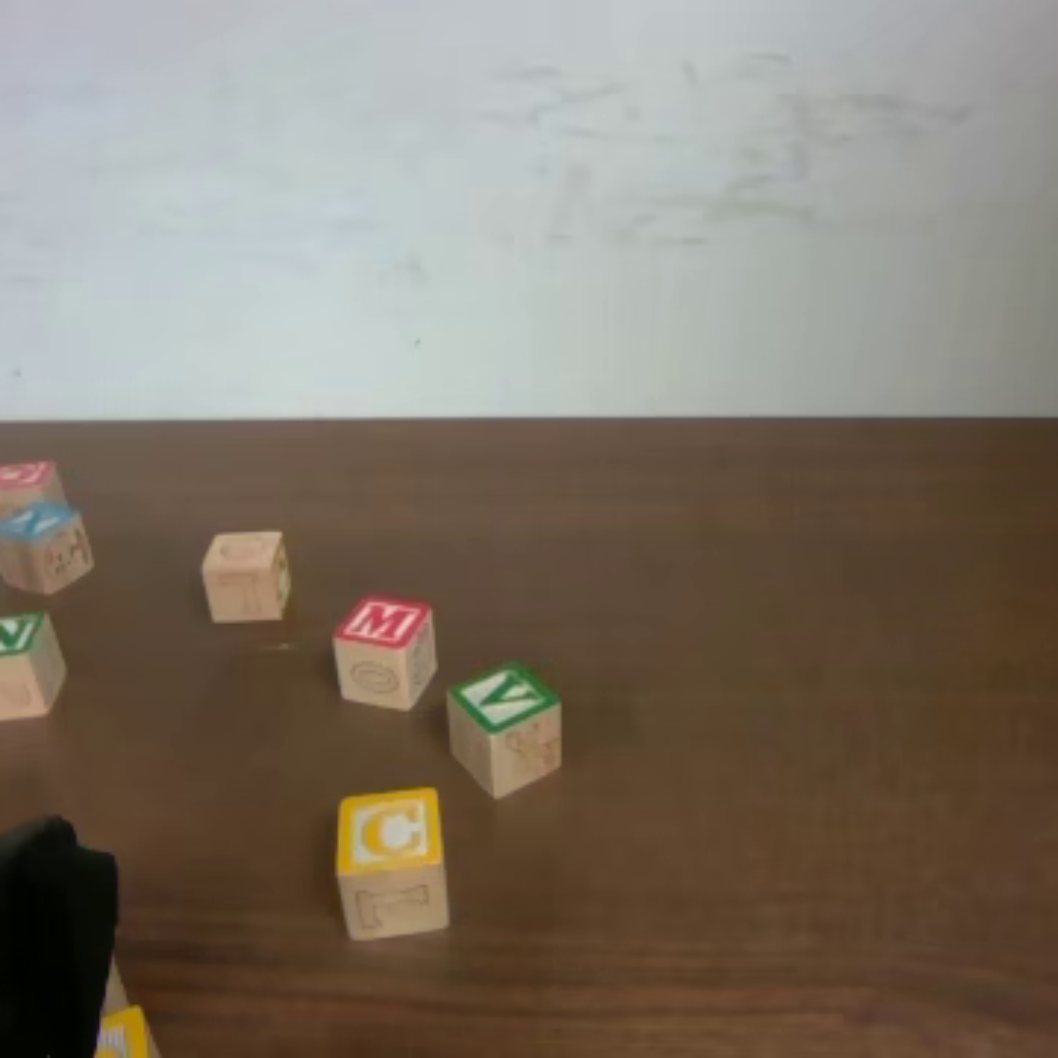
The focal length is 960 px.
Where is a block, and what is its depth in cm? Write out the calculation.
Location: (395, 897)
Opposite edges: (383, 795), (398, 933)
Size in pixels = √((398 - 383)² + (933 - 795)²) = 139 px
Actual size ≈ 4.0 cm
Depth = focal length × actual size / size in pixels = 960 × 4.0 / 139 = 27.6 cm
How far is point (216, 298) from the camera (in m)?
0.591
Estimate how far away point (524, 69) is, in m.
0.525
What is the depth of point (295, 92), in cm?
53.2
